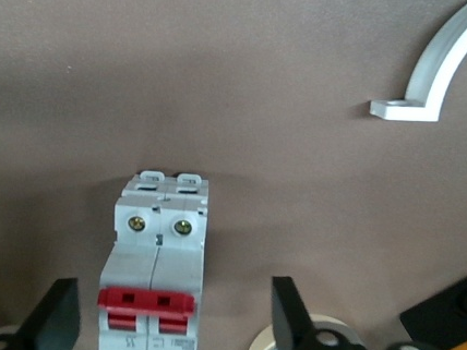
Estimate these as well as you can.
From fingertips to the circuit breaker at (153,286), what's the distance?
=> 2 cm
